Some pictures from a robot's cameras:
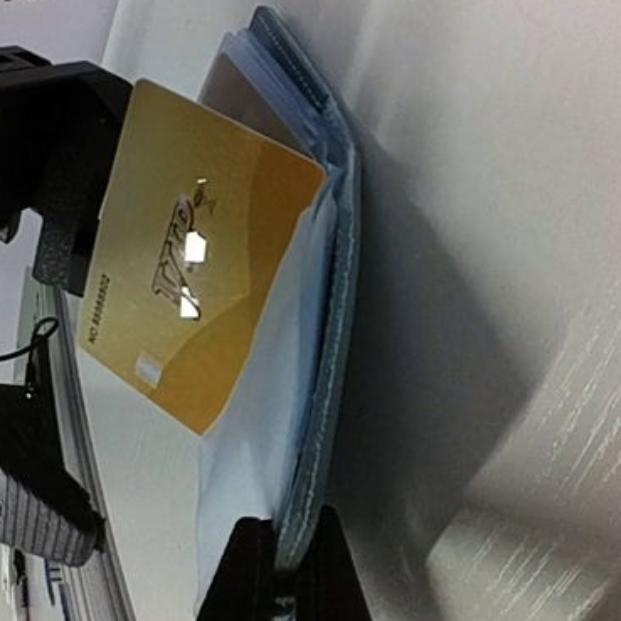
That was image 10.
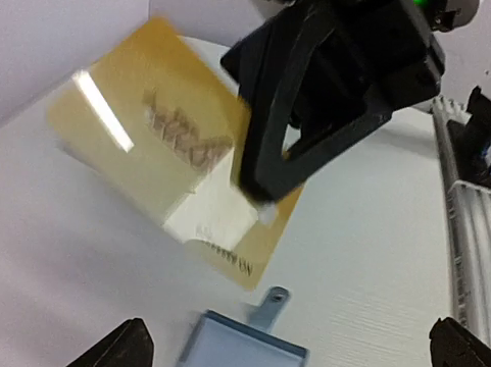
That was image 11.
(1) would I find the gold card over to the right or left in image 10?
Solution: left
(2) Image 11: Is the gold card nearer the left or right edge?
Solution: left
